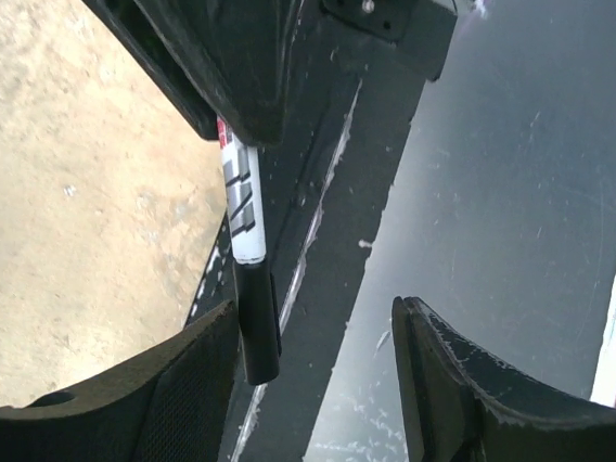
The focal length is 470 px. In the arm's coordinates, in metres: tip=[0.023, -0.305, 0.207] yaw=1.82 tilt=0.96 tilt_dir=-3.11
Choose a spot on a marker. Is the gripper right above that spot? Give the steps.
Marker: pixel (259, 334)
Spot straight below the gripper: (252, 284)
Gap right in the image ~ -0.020 m
Gap up in the image ~ -0.009 m
Image right, in the arm's axes = (cos(yaw), sin(yaw)) = (cos(1.82), sin(1.82)) = (-0.247, 0.969)
Image up, in the arm's axes = (-sin(yaw), cos(yaw)) = (-0.969, -0.247)
Move = gap right * image right + gap up * image up = -0.020 * (-0.247, 0.969) + (-0.009) * (-0.969, -0.247) = (0.014, -0.017) m
New position = tip + move = (0.023, -0.305) + (0.014, -0.017) = (0.037, -0.322) m
Length of the move = sqrt(0.014**2 + (-0.017)**2) = 0.022 m
Lined up (within 0.02 m)? 0.022 >= 0.02, so no
